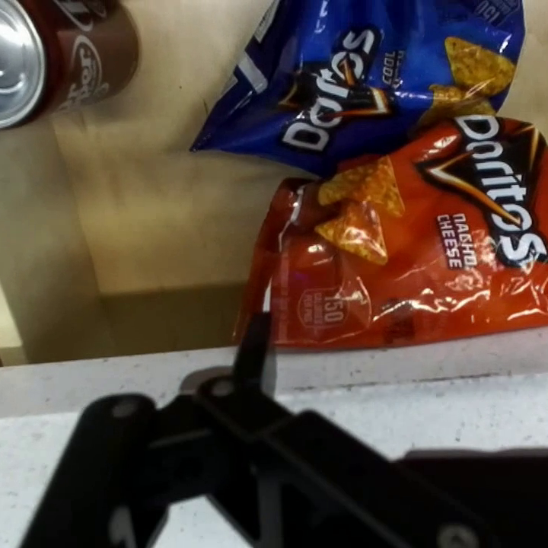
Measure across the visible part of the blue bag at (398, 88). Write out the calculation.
Real span ≈ 13.4 cm
Edges: (225, 88), (508, 88)
Span in the image = 508 − 225 = 283 px
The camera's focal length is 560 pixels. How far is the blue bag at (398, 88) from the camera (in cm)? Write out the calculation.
Depth = focal length × real span ÷ span in the image = 560 × 13.4 ÷ 283 = 26.5 cm
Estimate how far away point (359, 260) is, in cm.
21.9
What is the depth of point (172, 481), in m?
0.115
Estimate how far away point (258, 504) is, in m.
0.102
